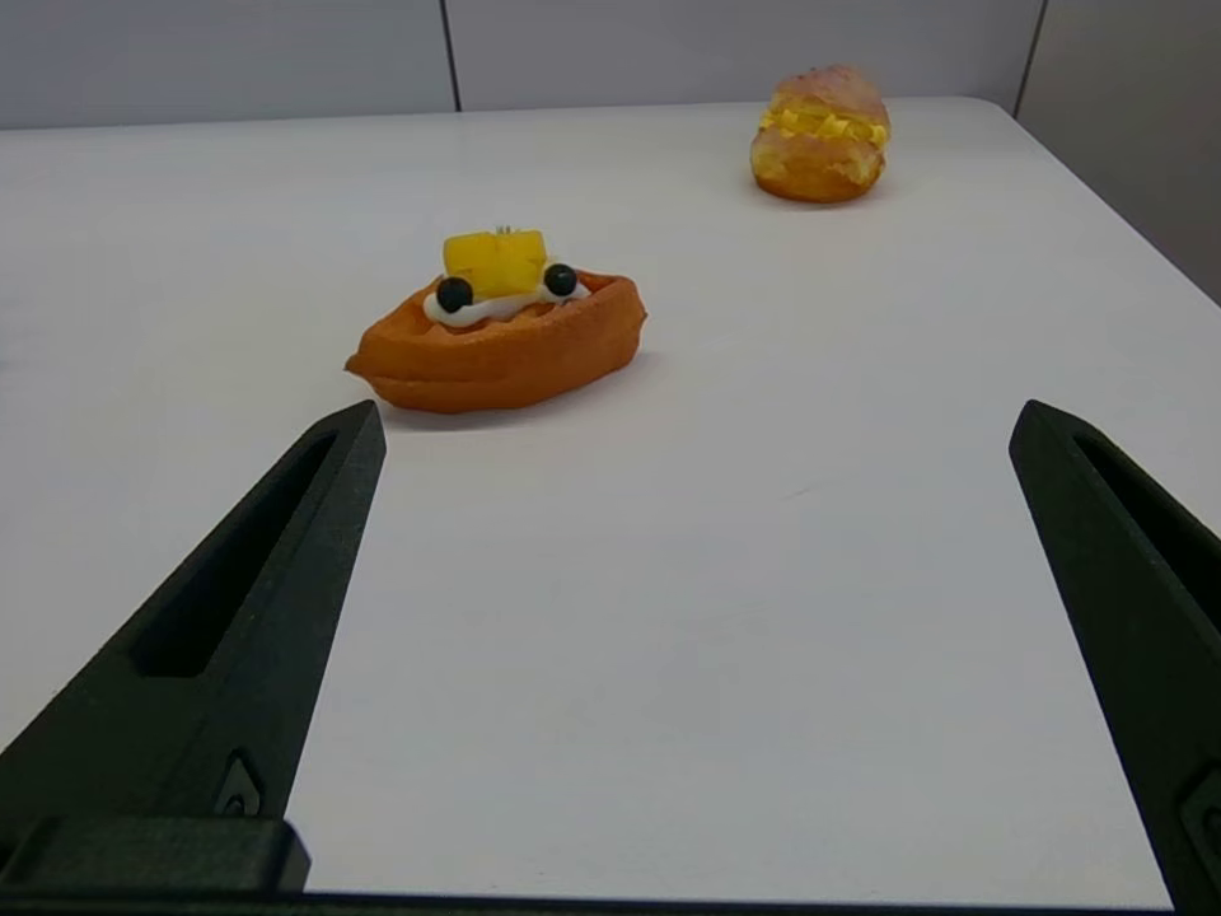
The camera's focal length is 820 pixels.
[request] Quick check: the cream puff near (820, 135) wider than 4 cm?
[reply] yes
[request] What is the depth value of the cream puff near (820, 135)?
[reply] 457 mm
